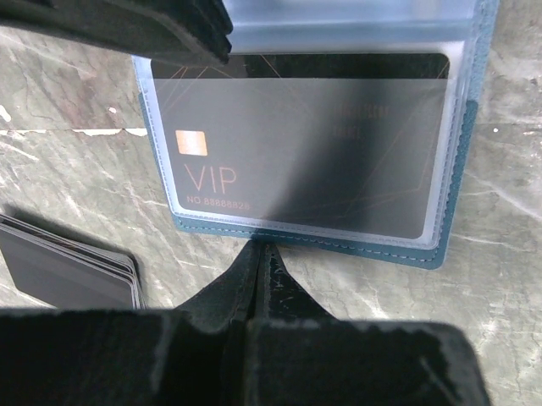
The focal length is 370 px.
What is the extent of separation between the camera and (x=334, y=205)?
0.389 feet

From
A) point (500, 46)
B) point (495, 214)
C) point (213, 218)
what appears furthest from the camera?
point (213, 218)

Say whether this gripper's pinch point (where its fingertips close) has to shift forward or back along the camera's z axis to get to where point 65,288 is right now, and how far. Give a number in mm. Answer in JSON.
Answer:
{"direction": "forward", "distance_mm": 56}

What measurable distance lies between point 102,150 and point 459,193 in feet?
0.449

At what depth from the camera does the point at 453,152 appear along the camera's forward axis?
0.330 feet

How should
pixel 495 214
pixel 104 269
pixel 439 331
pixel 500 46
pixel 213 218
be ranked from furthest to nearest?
pixel 104 269
pixel 213 218
pixel 495 214
pixel 500 46
pixel 439 331

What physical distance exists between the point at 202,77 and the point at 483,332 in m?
0.139

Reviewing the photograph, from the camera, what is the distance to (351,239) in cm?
12.4

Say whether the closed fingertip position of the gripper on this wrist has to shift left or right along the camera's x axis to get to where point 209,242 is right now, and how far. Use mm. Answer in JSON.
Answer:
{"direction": "left", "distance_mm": 24}

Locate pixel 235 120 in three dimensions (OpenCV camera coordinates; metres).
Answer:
(-0.011, -0.026, 0.114)

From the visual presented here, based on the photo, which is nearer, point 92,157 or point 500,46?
point 500,46

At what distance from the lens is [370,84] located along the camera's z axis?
0.097 meters

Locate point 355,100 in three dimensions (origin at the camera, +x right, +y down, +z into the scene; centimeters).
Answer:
(2.3, -2.8, 10.0)

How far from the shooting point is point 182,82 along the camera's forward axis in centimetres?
11.4

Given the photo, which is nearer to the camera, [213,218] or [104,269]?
[213,218]

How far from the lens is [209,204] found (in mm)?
135

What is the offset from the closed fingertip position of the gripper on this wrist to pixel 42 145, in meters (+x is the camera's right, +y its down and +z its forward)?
(-0.099, -0.044, 0.015)

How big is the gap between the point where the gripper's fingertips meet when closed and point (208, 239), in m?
0.027

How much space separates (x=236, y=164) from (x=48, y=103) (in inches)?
3.45

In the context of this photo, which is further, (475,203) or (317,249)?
(317,249)

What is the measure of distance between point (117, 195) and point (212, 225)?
5.4 centimetres

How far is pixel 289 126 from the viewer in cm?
11.0

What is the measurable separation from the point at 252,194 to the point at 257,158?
14 mm

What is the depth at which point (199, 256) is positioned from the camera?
170mm

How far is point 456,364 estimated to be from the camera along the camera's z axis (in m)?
0.031

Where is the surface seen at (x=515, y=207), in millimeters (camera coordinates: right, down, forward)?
(74, 1, 109)

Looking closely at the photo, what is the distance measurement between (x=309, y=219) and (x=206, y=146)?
42 millimetres
